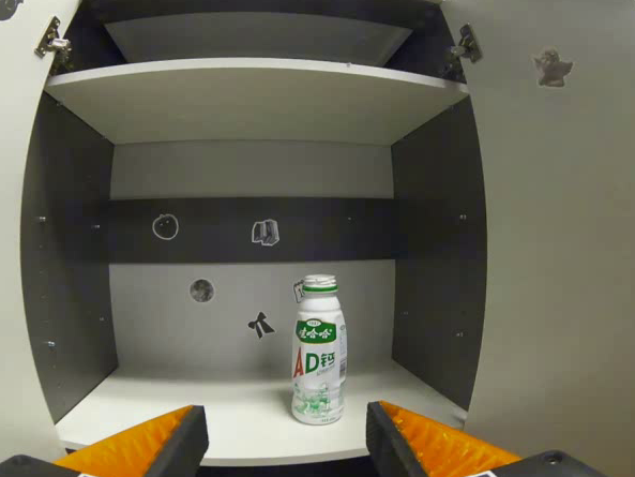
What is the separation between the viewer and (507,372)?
0.950 feet

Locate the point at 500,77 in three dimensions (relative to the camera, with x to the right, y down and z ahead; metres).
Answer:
(0.198, -0.192, 0.289)

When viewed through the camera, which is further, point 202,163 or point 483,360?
point 202,163

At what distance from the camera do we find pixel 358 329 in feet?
1.987

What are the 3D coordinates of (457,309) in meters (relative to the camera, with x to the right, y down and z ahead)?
(0.185, 0.103, 0.414)

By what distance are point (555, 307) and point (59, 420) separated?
54.6 cm

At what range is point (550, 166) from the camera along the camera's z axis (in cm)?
24.7

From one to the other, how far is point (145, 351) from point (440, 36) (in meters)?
0.739

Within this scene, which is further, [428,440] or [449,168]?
[449,168]

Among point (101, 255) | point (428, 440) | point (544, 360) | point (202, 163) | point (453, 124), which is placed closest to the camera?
point (428, 440)

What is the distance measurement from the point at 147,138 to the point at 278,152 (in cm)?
23.6

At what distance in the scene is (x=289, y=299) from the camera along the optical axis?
58.2 cm

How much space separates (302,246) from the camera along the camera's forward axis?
1.937ft

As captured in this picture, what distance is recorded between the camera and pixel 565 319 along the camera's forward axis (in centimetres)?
22.6

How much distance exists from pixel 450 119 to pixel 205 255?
17.75 inches

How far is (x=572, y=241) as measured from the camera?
22.7 cm

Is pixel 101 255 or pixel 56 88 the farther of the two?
pixel 101 255

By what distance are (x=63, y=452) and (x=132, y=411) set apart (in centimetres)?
13.2

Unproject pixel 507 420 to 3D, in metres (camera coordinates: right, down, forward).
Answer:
(0.203, 0.210, 0.269)

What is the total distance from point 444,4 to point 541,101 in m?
0.241

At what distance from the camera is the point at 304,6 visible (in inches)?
14.88

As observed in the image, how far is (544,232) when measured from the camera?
0.260 meters

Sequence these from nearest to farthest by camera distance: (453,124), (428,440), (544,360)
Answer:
(428,440)
(544,360)
(453,124)
